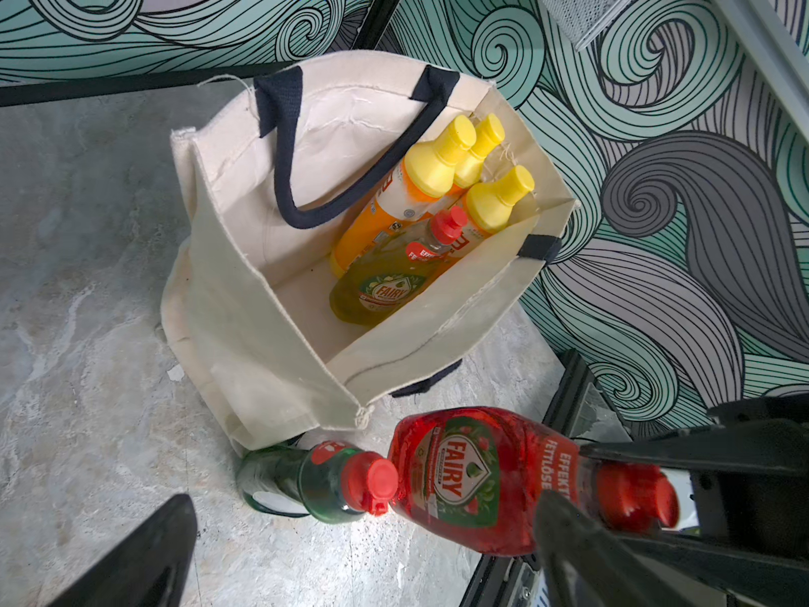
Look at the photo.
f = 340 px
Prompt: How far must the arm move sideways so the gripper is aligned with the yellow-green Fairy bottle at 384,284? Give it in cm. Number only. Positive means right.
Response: 2.3

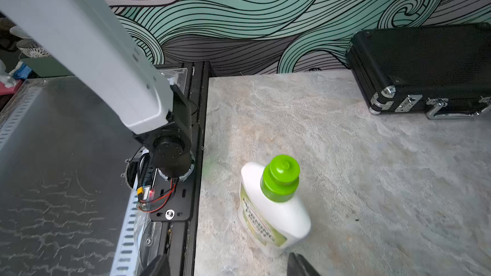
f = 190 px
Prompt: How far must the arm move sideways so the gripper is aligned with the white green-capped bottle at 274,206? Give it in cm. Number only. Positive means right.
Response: 4.2

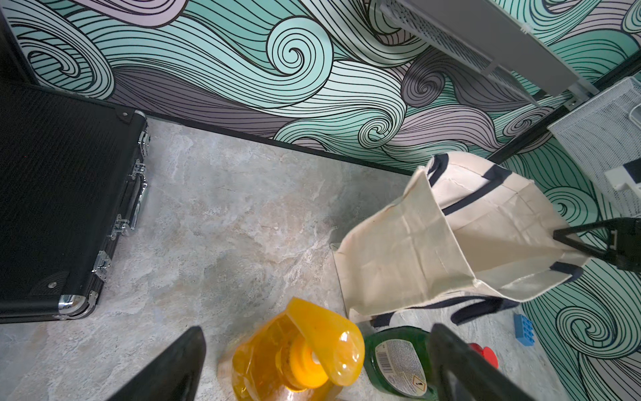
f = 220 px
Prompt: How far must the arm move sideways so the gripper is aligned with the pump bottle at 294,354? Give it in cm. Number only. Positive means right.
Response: -1.5

